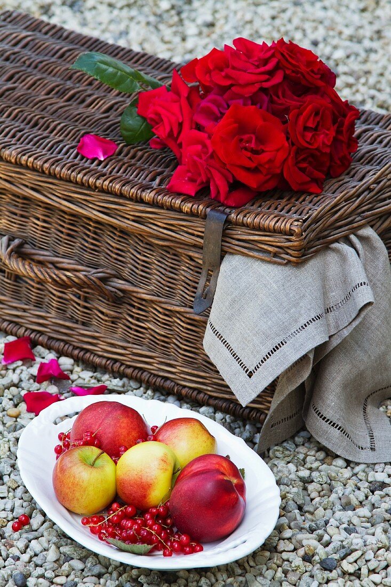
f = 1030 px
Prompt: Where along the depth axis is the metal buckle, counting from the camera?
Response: 119 cm

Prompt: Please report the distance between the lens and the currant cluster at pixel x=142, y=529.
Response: 101 cm

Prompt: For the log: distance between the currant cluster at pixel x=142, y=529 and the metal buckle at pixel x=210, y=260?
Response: 33 cm

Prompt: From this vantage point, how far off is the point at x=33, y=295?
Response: 142 cm

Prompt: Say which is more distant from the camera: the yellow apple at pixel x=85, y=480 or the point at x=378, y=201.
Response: the point at x=378, y=201

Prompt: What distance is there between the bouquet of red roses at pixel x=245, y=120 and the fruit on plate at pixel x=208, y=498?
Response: 43 cm

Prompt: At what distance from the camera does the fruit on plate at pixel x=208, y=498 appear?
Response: 100 cm

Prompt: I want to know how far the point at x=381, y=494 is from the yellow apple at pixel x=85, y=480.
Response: 36 cm

